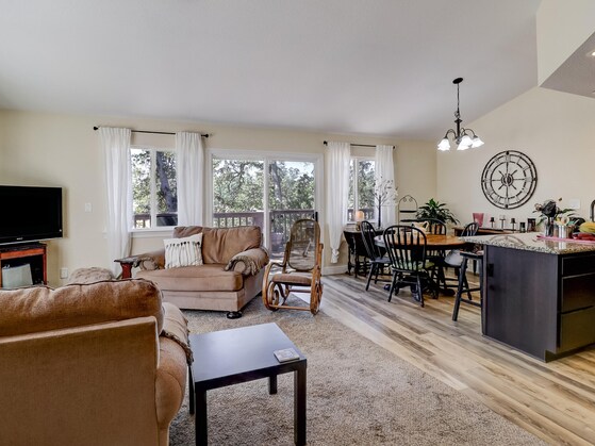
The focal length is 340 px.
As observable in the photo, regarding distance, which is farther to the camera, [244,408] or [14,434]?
[244,408]

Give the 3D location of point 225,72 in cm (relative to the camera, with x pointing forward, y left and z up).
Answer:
(371, 80, 166)

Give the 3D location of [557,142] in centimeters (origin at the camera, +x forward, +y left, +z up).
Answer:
(465, -350, 109)

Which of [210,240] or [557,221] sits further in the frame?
[210,240]

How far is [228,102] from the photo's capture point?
4.35m

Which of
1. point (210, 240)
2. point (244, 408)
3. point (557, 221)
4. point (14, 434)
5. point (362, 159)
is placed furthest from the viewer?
point (362, 159)

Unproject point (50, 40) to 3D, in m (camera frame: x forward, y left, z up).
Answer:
(2.98, 2.22, 1.63)

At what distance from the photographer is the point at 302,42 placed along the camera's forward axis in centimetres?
333

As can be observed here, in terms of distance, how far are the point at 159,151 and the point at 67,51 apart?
68.0 inches

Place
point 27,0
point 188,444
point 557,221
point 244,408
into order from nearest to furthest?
point 188,444 < point 244,408 < point 27,0 < point 557,221

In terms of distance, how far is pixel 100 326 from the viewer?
1.10 m

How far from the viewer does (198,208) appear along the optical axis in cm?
476

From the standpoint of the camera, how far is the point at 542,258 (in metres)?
2.52

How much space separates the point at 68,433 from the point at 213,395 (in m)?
1.08

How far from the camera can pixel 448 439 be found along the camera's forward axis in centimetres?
168

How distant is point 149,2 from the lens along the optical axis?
2673 millimetres

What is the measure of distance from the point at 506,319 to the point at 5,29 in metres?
4.82

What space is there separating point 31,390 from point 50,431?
0.16 metres

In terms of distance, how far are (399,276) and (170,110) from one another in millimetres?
3713

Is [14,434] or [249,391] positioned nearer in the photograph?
[14,434]

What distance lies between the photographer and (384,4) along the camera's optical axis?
2.96 metres

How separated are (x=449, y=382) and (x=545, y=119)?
431 centimetres

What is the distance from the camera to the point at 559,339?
2467mm
